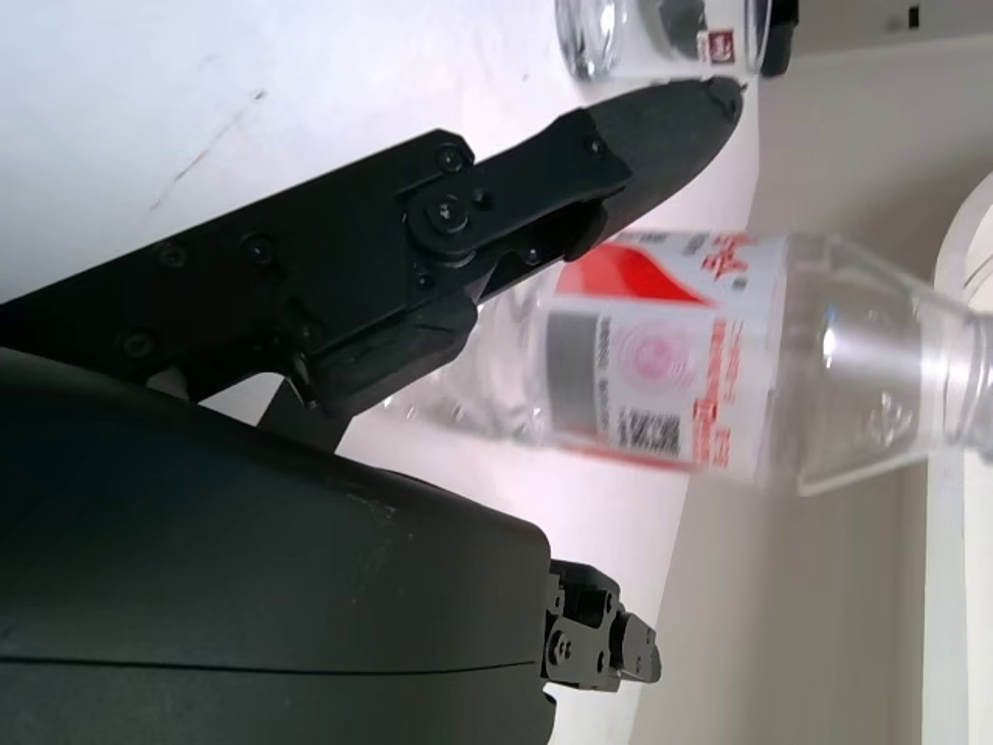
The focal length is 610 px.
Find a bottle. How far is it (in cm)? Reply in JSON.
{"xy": [795, 365], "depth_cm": 12.7}
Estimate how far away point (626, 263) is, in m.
0.144
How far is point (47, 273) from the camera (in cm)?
11.2
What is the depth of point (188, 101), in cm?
13.0
